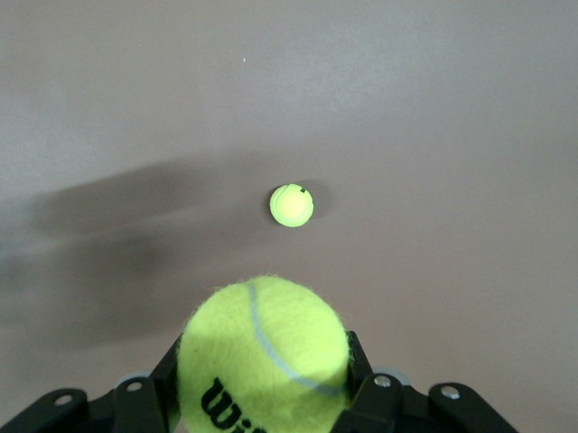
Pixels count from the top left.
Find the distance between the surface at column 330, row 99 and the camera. roughly 54.2 cm
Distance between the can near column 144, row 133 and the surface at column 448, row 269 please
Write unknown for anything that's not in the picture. unknown
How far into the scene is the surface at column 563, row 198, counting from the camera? roughly 59.5 cm
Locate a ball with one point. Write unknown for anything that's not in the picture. column 262, row 352
